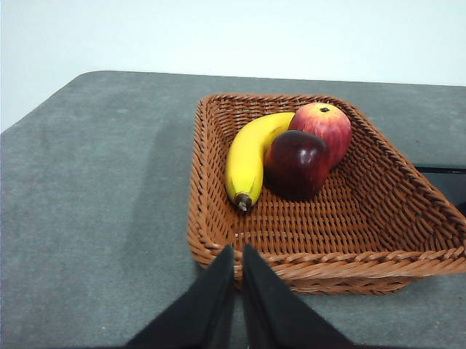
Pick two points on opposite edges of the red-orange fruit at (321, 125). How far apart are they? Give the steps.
True size ≈ 6.8 cm
Edge pixels: (302, 106), (346, 150)
Size in the image = √((346 − 302)² + (150 − 106)²) = 62 px
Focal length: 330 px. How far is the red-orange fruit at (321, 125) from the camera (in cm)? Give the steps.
Depth = focal length × true size ÷ size in the image = 330 × 6.8 ÷ 62 = 36.2 cm
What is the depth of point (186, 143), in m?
0.442
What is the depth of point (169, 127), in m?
0.479
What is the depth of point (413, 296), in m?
0.253
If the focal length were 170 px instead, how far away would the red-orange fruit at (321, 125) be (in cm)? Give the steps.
Depth = focal length × true size ÷ size in the image = 170 × 6.8 ÷ 62 = 18.6 cm
